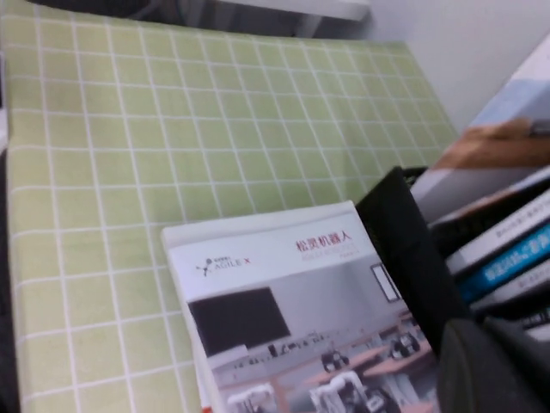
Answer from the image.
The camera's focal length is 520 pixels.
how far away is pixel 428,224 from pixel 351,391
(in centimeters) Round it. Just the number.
19
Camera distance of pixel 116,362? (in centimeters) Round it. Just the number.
42
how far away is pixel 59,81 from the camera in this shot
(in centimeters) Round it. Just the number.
57
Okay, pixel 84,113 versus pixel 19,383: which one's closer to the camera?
pixel 19,383
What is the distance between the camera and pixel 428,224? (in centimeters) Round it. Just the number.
52
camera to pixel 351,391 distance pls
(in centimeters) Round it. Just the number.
43
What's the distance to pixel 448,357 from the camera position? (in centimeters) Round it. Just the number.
11
